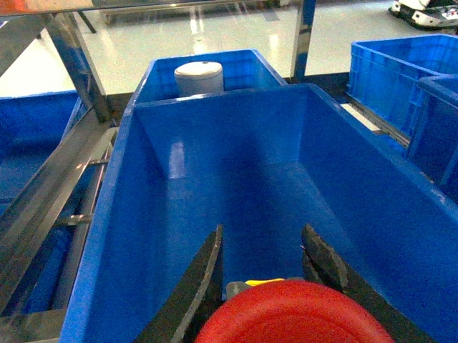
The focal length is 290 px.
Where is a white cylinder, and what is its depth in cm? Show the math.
Location: (199, 78)
Edges: (176, 81), (223, 75)
Span in the image = √((223 - 176)² + (81 - 75)²) = 47 px
Real span ≈ 13.8 cm
Distance = focal length × real span / span in the image = 290 × 13.8 / 47 = 85.1 cm
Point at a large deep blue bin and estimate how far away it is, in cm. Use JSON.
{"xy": [108, 236], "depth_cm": 27.9}
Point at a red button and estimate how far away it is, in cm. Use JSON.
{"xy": [293, 314], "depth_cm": 6.1}
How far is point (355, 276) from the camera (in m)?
0.07
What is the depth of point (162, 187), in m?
0.59
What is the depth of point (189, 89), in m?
0.84
